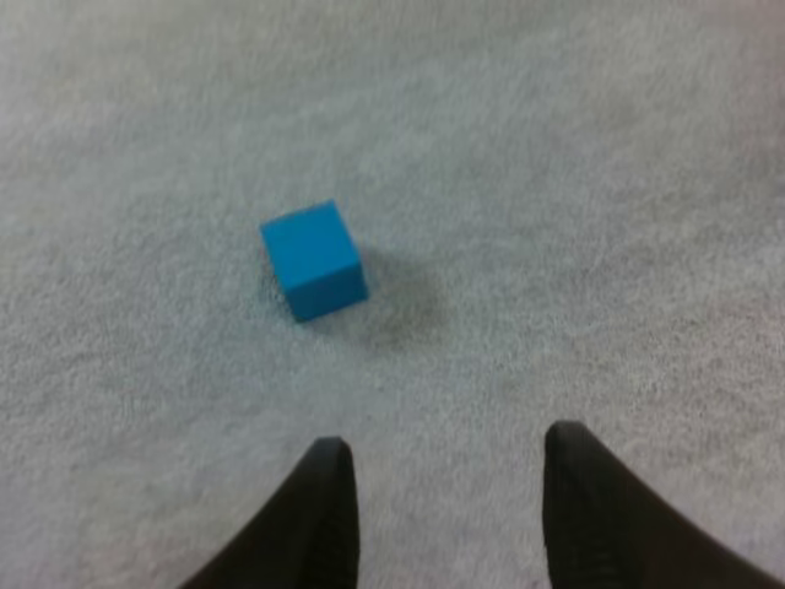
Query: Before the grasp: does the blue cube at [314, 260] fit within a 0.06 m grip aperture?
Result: yes
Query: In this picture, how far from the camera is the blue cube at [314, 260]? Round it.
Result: approx. 33 cm
